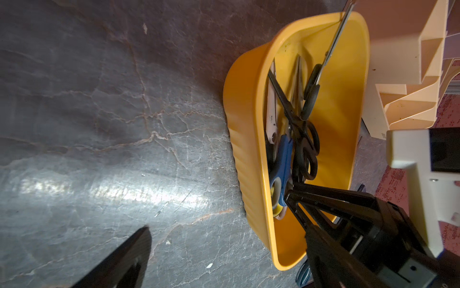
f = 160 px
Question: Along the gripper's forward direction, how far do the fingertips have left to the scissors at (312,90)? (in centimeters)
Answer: The scissors at (312,90) is 13.7 cm ahead.

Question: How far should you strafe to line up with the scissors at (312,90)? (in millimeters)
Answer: I'd say 101 mm to the right.

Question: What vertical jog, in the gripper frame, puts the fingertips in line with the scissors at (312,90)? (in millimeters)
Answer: Move 53 mm up.

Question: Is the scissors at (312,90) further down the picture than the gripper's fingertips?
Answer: No.

